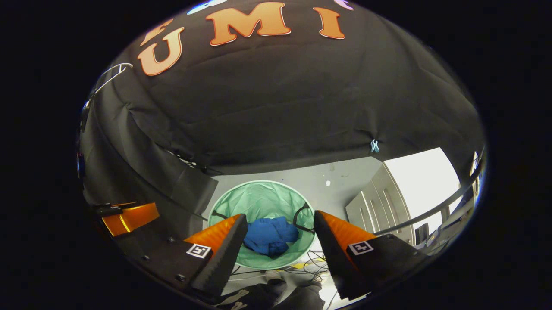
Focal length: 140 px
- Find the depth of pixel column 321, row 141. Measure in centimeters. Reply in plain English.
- I'd estimate 96.2 cm.
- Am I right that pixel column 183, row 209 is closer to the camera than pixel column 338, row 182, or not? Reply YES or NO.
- YES
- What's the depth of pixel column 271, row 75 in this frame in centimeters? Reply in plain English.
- Close to 54.0 cm.
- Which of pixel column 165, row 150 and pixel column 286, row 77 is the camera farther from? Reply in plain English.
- Pixel column 165, row 150, it's more distant.
